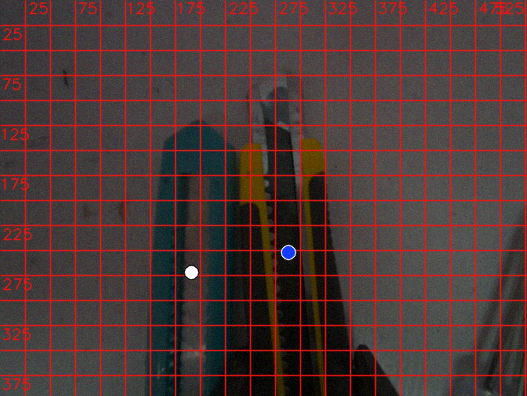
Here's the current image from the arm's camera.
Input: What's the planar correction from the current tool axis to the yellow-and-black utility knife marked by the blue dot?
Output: left: 3 millimeters, then up: 40 millimeters
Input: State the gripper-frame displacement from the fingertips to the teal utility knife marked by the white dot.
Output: left: 37 millimeters, then up: 33 millimeters, then forward: 11 millimeters
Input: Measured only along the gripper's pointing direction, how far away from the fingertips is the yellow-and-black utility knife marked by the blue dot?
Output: 10 millimeters
